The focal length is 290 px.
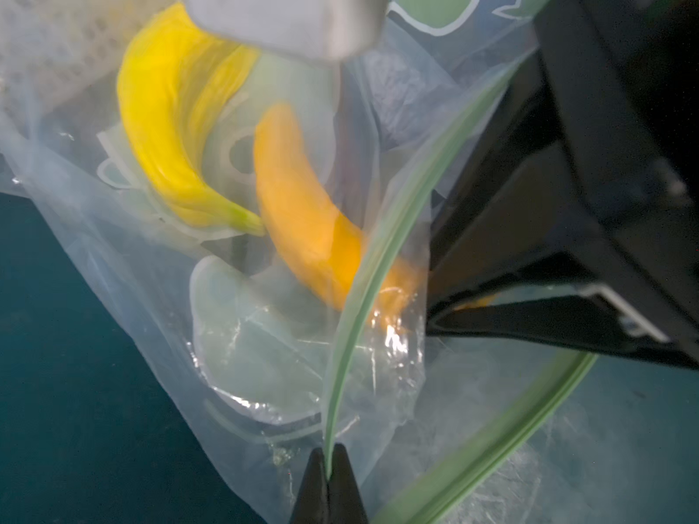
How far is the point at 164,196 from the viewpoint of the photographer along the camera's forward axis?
0.15m

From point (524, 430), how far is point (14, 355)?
267 mm

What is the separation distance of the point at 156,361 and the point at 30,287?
91 mm

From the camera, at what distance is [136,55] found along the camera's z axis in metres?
0.15

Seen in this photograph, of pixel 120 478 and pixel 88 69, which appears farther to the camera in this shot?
pixel 88 69

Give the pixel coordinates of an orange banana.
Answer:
(303, 213)

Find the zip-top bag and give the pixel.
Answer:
(140,253)

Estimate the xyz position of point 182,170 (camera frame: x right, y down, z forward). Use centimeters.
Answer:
(-8.8, -4.5, 14.8)

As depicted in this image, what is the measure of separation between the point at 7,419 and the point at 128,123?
0.16 metres

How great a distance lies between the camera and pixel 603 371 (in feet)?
0.51

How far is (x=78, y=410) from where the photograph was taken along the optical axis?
138 millimetres

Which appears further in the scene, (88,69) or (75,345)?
(88,69)

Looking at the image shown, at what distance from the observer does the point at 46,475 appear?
129 millimetres

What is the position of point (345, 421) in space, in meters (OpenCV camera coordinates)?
(-0.002, 0.072, 0.140)

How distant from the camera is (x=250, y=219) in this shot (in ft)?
0.53

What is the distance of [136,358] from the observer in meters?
0.15

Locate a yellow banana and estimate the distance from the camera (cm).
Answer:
[167,117], 15.1 cm

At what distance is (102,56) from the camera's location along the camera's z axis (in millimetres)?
172

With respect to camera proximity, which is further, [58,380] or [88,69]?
[88,69]
